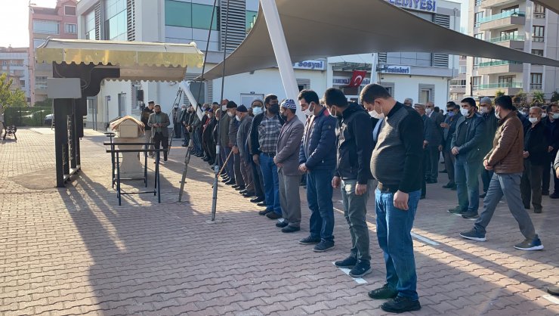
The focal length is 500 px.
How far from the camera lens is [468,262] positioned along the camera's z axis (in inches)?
225

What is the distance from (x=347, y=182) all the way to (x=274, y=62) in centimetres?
1044

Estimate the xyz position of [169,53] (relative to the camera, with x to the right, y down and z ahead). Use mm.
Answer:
(-2300, -2189, 10461)

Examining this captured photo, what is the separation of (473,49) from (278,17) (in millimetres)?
4517

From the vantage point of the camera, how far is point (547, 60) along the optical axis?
34.7ft

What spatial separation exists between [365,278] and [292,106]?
2.69 metres

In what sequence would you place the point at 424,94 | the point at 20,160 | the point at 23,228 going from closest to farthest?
1. the point at 23,228
2. the point at 20,160
3. the point at 424,94

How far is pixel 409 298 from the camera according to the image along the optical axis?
14.1 ft

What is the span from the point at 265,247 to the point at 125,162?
23.7ft

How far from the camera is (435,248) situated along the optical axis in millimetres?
6297

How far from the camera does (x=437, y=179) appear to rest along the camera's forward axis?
1232 cm

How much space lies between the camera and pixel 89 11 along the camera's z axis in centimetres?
4144

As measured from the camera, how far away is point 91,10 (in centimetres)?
4078

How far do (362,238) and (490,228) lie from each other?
3.13 metres

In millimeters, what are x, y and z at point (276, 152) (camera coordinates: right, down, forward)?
(-38, -82, 7273)

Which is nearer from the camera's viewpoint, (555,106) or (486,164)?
(486,164)

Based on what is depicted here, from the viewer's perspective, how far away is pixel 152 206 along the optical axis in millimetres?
9023

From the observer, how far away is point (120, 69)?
1295 cm

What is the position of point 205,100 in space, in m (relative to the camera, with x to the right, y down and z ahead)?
(-4.32, -3.36, 29.03)

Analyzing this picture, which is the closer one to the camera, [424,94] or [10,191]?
[10,191]

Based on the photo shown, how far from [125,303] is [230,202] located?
487 centimetres

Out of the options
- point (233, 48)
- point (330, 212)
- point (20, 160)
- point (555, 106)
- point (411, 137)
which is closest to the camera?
point (411, 137)

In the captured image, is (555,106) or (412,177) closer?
(412,177)
